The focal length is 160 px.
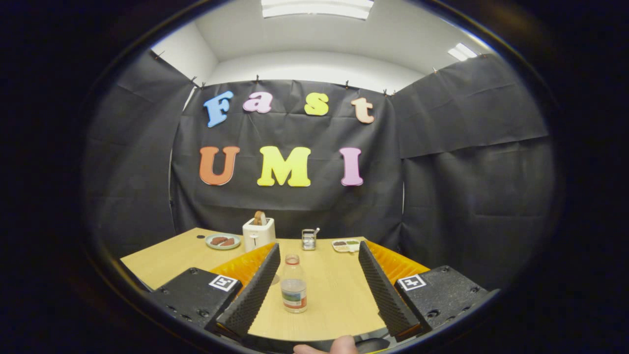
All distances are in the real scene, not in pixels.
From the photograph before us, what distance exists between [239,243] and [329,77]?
1.661m

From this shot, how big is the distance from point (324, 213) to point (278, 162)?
48.2cm

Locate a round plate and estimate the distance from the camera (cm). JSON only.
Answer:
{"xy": [222, 241], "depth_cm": 69.5}

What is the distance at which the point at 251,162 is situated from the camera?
39.45 inches

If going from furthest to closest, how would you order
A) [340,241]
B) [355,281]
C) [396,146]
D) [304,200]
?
[396,146] > [304,200] > [340,241] > [355,281]

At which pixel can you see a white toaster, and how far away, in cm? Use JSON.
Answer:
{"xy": [258, 232], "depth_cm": 60.4}

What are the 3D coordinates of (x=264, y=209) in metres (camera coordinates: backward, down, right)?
(-0.959, 0.187, -0.342)

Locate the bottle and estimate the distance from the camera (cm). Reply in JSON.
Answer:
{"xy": [294, 283], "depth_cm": 26.6}

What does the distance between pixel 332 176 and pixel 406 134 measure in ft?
2.271

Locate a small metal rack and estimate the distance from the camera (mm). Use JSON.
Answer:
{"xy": [308, 239], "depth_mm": 763}

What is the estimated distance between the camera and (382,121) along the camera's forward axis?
3.712 feet

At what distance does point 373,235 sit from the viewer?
1.030 m

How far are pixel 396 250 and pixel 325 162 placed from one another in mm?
947

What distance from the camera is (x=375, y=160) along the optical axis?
109.8cm

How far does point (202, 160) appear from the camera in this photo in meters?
0.961

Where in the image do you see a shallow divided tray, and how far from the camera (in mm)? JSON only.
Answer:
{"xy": [346, 245], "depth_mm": 762}

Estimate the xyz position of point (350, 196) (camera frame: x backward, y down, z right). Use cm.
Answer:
(-103.6, 10.3, 20.2)

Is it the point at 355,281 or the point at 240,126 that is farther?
the point at 240,126

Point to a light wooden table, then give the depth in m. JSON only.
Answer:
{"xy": [333, 290], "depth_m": 0.402}

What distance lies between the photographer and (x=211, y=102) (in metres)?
1.034

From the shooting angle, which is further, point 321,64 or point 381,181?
point 321,64

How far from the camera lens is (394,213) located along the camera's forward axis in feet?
3.491

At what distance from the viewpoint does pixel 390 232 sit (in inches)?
41.34
